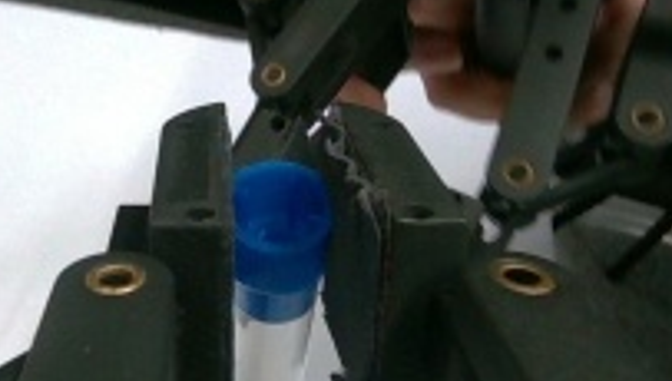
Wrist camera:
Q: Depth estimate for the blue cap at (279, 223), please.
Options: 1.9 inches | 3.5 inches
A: 3.5 inches
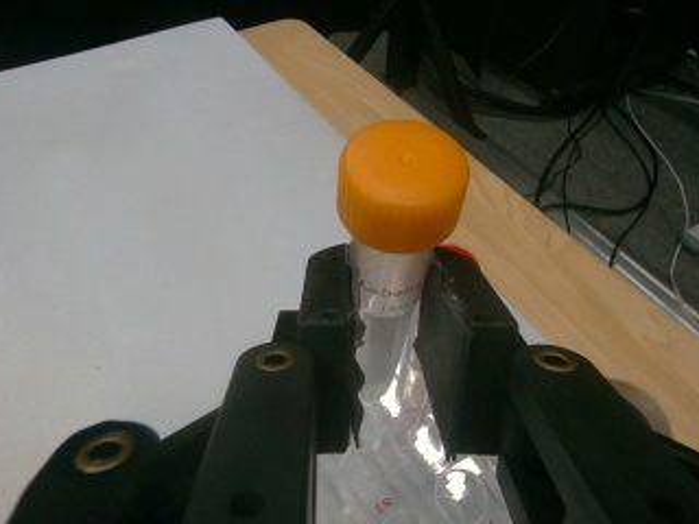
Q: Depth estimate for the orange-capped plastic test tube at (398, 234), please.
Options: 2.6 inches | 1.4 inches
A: 2.6 inches
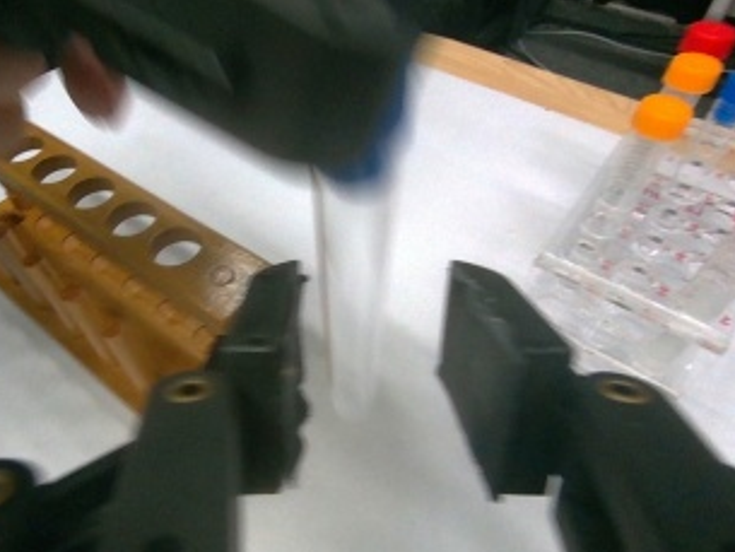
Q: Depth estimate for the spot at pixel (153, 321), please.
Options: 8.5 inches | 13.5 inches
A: 8.5 inches
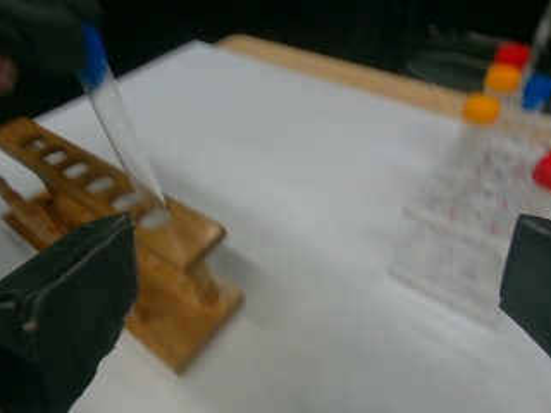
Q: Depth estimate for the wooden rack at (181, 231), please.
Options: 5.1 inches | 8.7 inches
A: 8.7 inches
